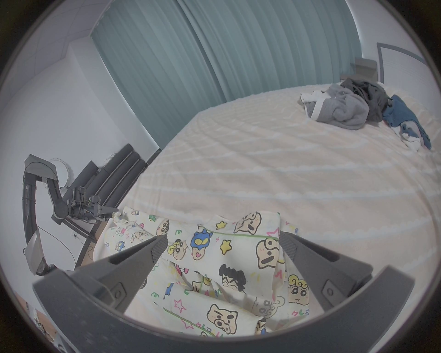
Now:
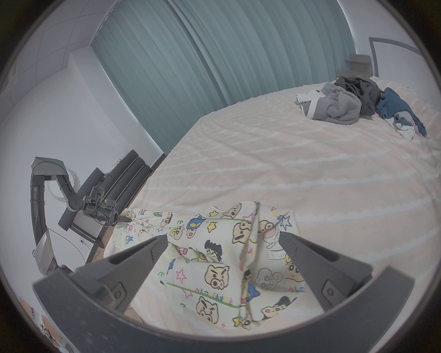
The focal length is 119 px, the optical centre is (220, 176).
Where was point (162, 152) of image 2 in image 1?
[158, 146]
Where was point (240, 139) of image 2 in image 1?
[237, 138]
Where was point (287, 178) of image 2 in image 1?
[288, 186]
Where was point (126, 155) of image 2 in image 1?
[122, 148]
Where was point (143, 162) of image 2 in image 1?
[138, 156]
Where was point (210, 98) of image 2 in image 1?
[209, 93]
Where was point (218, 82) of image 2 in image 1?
[218, 77]
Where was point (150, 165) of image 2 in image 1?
[145, 160]
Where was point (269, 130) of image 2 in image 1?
[270, 130]
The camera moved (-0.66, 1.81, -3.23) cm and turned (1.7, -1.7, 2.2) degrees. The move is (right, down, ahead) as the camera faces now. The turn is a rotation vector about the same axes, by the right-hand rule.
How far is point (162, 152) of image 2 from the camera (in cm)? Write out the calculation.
Same point in image 1: (158, 146)
Lens distortion: too large to triangulate
Estimated depth ≈ 243.6 cm
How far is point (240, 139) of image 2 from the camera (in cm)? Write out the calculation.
Same point in image 1: (237, 138)
Lens distortion: small
Corrected for the turn = (237, 138) rotated by (-1.7, 1.7, -2.2) degrees = (239, 141)
Parallax in y = 141 - 139 = 2 px, too small to triangulate
Estimated depth ≈ 48.2 cm
